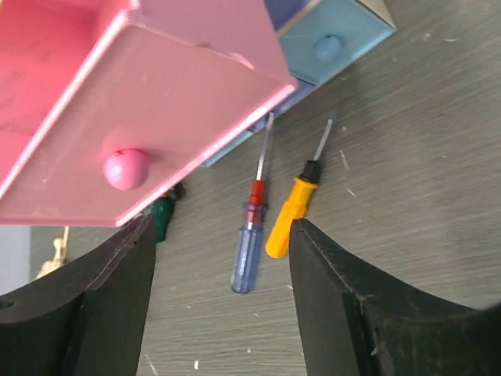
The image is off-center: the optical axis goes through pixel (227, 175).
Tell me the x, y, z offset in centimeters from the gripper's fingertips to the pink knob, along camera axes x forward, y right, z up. (3.0, -3.9, 2.2)
